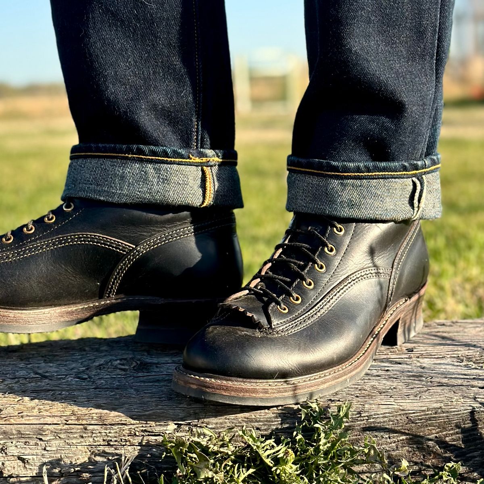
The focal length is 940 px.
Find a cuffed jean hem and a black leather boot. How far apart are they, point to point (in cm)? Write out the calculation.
Cuffed jean hem: pixel (154, 176), depth ≈ 101.6 cm
Black leather boot: pixel (310, 314), depth ≈ 93.6 cm
Gap across the image ≈ 21.7 cm
Depth gap = 101.6 - 93.6 = 8.0 cm
Distance = √(gap across the image² + depth gap²) = √(21.7² + 8.0²) = 23.1 cm
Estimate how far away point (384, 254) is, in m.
1.002
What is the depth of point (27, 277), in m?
1.010
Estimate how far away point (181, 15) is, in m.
1.003
